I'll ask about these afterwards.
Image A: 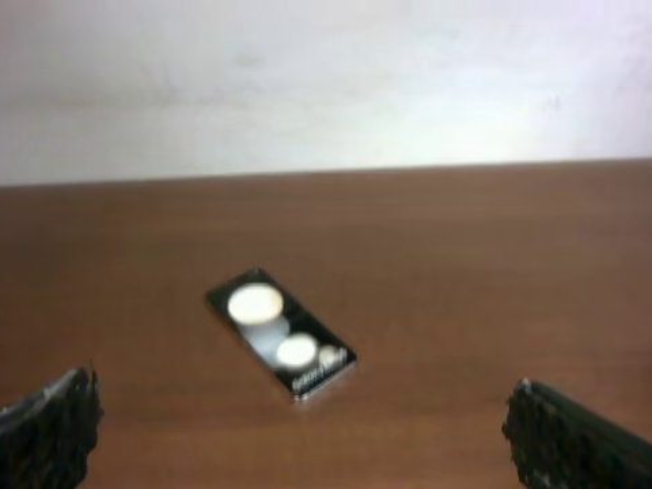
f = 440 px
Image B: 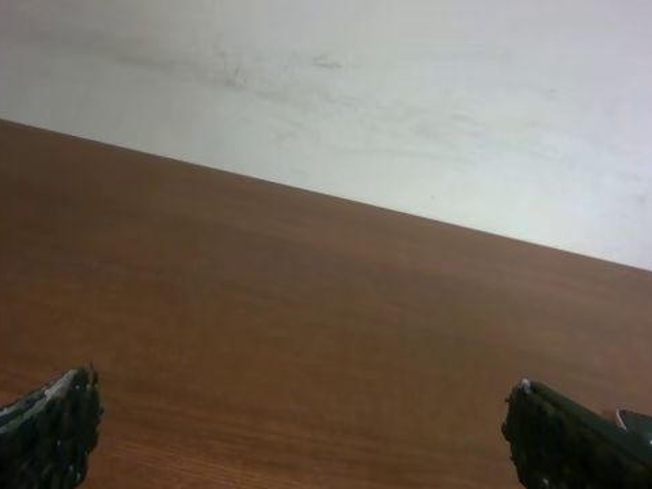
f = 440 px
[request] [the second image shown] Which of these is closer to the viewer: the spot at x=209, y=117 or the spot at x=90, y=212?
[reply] spot at x=90, y=212
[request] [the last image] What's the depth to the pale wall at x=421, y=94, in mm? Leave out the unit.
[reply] 554
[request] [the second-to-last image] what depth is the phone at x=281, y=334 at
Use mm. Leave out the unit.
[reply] 416
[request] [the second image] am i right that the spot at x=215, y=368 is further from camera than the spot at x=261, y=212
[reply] no
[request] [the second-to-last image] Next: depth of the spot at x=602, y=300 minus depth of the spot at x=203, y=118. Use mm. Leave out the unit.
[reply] -162
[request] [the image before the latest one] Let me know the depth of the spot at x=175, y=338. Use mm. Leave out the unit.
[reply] 417
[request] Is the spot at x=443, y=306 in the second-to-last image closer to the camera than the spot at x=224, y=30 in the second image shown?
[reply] yes
